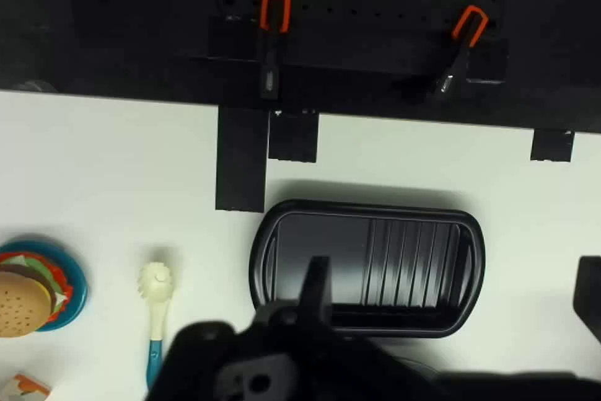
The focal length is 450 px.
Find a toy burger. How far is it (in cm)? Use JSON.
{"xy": [8, 303], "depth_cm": 40.5}
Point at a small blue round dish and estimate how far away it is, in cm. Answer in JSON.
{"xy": [77, 286], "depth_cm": 46.3}
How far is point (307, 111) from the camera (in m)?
0.47
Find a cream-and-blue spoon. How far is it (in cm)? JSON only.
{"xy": [156, 317], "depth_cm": 48.8}
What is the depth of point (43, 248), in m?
0.45
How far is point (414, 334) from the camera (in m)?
0.52
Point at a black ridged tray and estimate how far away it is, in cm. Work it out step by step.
Position in the image: (477, 261)
Endpoints: (248, 261), (483, 278)
Size in the image = sqrt((483 - 248)^2 + (278 - 261)^2) = 236 px
Physical size ≈ 25.7 cm
Depth = focal length * physical size / size in the image = 450 * 25.7 / 236 = 49.0 cm
